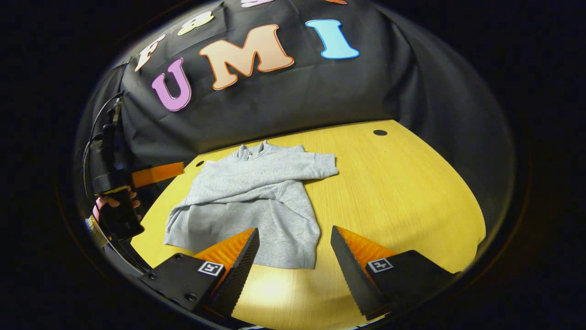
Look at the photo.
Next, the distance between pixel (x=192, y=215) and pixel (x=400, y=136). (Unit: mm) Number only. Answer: 714
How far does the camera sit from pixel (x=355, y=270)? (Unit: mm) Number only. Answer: 66
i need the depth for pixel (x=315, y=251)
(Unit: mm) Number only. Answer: 200
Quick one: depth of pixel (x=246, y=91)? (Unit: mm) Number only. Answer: 525
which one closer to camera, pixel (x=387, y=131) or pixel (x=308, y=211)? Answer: pixel (x=308, y=211)
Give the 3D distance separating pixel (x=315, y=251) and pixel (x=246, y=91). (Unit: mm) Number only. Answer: 660
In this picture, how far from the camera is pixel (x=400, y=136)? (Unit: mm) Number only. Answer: 418
